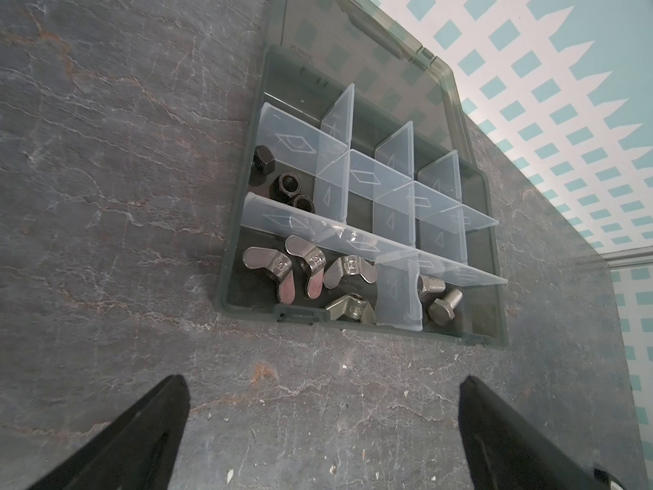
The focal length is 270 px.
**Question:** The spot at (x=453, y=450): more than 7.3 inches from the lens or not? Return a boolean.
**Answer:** true

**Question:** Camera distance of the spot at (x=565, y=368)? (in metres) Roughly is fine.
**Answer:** roughly 0.46 metres

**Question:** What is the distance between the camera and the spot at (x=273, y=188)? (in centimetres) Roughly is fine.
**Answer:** roughly 24 centimetres

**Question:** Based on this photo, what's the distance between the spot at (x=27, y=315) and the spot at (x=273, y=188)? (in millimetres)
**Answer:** roughly 169 millimetres

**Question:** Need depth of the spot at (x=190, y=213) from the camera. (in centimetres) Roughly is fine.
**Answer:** roughly 20 centimetres

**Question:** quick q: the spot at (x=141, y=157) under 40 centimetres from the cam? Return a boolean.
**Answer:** true

